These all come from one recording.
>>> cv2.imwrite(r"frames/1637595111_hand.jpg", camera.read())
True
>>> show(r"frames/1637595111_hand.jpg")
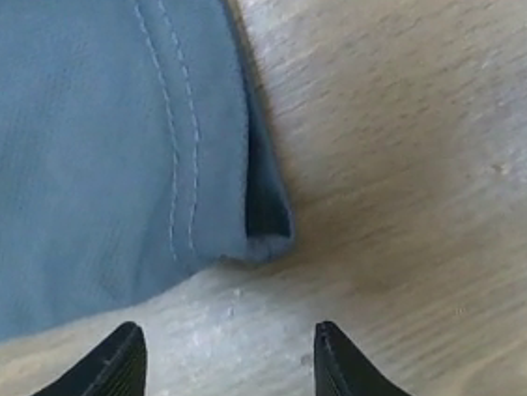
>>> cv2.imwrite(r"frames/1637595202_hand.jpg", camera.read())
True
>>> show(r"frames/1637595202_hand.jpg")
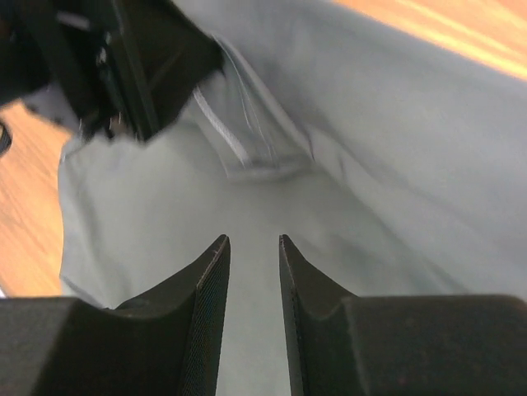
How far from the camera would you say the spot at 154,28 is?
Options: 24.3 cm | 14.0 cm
14.0 cm
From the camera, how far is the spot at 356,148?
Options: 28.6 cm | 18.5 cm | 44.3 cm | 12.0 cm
18.5 cm
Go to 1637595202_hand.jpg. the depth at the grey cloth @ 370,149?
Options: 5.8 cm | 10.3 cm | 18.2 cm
18.2 cm
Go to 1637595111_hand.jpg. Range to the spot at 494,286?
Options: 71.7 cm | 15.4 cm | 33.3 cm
15.4 cm
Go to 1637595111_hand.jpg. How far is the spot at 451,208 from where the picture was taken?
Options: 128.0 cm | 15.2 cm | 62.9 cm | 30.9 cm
15.2 cm
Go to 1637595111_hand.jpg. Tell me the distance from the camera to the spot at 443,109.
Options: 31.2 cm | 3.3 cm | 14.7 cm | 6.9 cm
14.7 cm
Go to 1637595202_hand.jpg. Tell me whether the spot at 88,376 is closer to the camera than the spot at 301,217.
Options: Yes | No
Yes
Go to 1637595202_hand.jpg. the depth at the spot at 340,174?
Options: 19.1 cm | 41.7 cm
19.1 cm
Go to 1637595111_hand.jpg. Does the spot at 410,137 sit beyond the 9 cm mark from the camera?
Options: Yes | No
Yes
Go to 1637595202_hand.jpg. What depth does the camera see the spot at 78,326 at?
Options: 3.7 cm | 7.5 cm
3.7 cm
